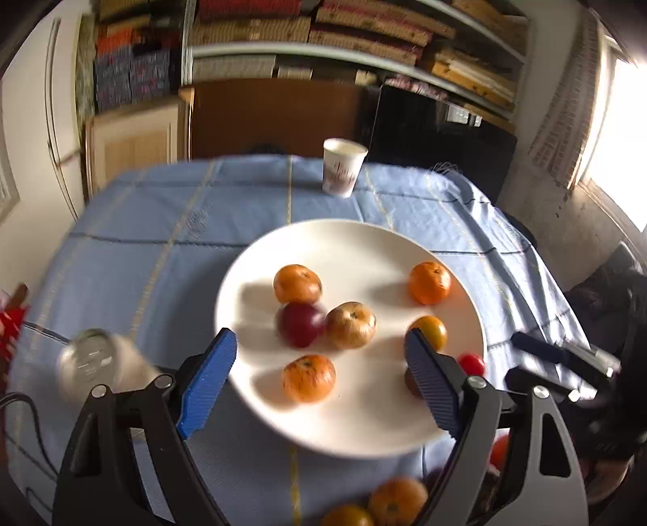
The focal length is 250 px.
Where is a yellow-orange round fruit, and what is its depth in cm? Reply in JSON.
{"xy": [430, 280], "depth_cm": 23.7}
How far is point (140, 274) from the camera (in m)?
0.238
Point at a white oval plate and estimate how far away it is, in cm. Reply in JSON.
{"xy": [369, 417], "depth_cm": 16.8}
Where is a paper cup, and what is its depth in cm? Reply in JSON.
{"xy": [344, 155], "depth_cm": 35.5}
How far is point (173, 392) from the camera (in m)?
0.066
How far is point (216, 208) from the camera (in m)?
0.345
